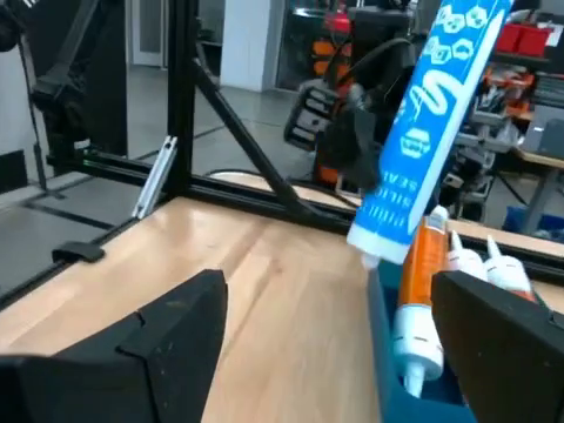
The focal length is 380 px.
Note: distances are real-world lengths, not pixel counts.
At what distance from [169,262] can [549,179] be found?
7.370 feet

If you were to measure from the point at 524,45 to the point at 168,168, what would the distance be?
181.7 centimetres

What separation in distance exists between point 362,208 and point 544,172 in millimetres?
2241

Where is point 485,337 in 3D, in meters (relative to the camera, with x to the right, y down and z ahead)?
(0.042, 0.026, 0.077)

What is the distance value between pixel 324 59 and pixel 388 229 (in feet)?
7.85

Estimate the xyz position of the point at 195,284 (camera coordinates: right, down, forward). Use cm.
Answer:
(-2.0, 1.7, 9.0)

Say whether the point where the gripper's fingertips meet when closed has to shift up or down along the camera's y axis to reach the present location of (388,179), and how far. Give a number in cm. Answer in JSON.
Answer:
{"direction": "up", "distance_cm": 4.2}

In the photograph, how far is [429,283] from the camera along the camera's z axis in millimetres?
390

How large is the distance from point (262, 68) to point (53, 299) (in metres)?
4.82

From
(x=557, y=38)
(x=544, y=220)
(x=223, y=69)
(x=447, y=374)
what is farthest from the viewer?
(x=223, y=69)

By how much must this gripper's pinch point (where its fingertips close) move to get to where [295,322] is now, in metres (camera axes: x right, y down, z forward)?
(0.002, 0.105, 0.316)

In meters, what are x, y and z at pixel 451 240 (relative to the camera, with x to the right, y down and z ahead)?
(0.216, 0.037, 0.479)

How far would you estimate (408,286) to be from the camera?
1.293 ft

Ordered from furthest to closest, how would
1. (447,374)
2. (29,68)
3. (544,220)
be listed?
(544,220) > (29,68) > (447,374)

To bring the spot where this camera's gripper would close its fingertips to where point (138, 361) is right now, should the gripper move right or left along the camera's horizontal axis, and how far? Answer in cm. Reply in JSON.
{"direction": "left", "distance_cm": 3.5}

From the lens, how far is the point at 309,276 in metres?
0.51

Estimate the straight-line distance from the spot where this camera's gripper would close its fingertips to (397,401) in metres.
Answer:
0.23

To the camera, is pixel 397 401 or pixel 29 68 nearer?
pixel 397 401

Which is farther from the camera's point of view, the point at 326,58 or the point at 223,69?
the point at 223,69

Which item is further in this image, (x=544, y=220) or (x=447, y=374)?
(x=544, y=220)

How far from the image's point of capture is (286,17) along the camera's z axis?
4.69 meters

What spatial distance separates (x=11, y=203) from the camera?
86.71 inches

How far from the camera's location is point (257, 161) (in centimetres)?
63.1

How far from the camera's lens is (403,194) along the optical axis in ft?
0.90

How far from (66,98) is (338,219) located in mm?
531

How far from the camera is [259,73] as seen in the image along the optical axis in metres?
4.87

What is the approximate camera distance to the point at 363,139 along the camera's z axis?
29.9 cm
